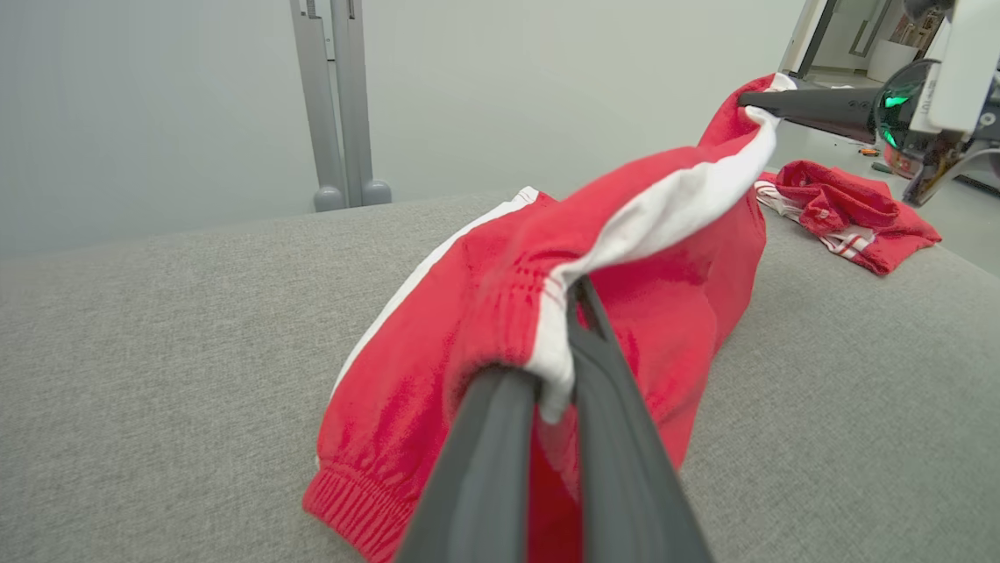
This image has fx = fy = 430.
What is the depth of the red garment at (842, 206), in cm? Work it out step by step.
Actual span ≈ 15.4 cm
Edge pixels: (785, 166), (912, 255)
Span in pixels = √((912 − 785)² + (255 − 166)²) = 155 px
Depth = focal length × actual span / span in pixels = 430 × 15.4 / 155 = 42.7 cm
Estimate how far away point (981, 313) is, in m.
0.365
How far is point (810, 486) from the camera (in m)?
0.204
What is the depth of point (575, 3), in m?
0.671
